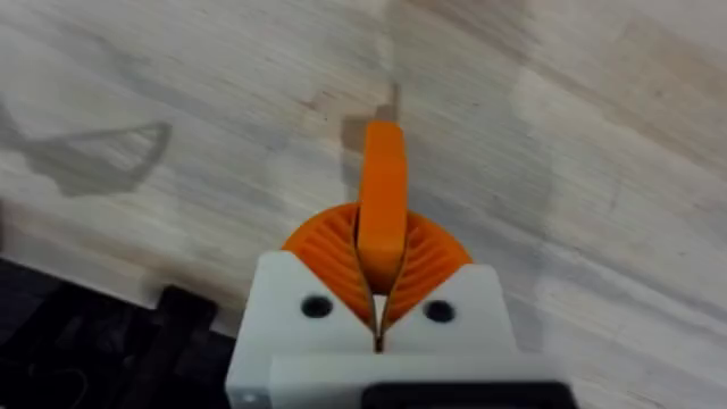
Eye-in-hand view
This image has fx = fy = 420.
The real-world distance between the spot at (x=666, y=25) and the spot at (x=53, y=117) is approximately 0.355 meters.
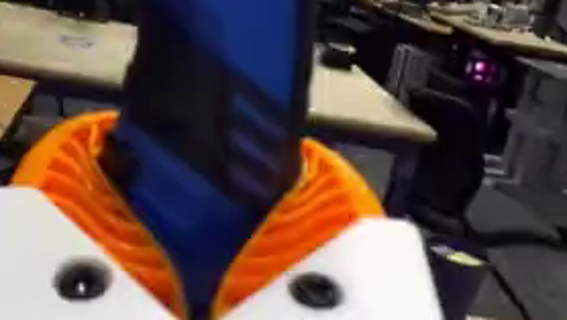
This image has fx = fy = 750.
The real-world distance between the spot at (x=23, y=39) and the spot at (x=217, y=72) is approximately 2.510 meters.
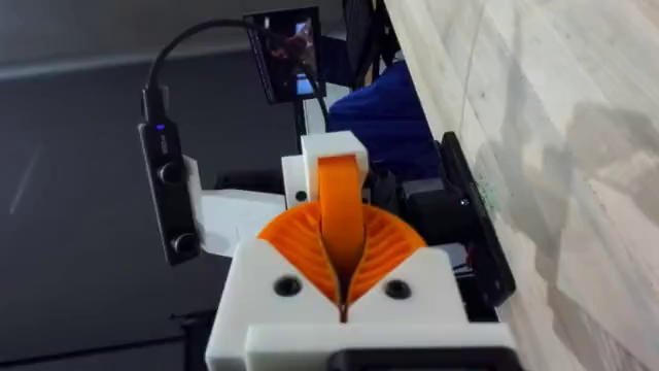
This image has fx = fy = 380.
The real-world distance between the spot at (x=311, y=210) and the spot at (x=406, y=335) is approximately 0.077 meters.
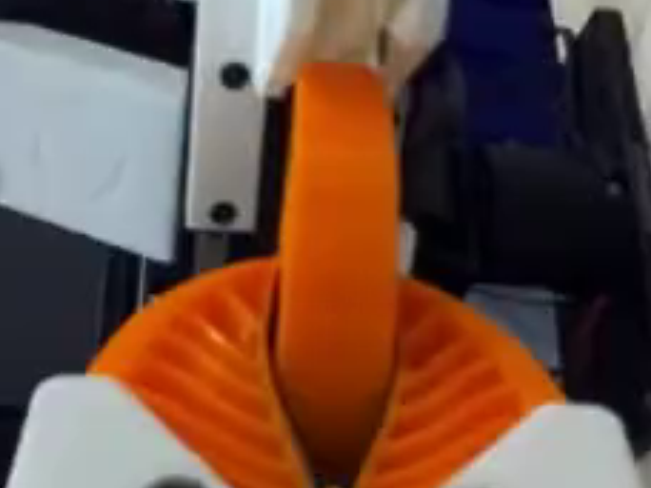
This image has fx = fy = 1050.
The real-world distance between the spot at (x=152, y=144) and the spot at (x=621, y=41) is approximately 0.260 meters.
